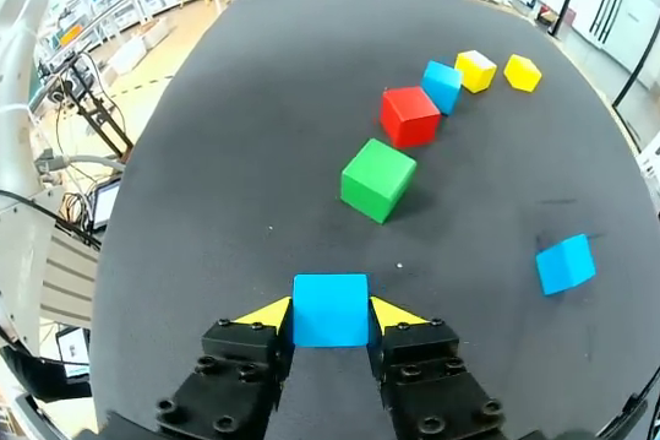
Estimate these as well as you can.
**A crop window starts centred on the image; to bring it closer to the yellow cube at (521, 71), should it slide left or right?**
right

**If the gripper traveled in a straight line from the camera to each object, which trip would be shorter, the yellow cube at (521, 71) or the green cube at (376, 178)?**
the green cube

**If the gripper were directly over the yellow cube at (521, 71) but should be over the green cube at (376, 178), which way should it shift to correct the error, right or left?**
left

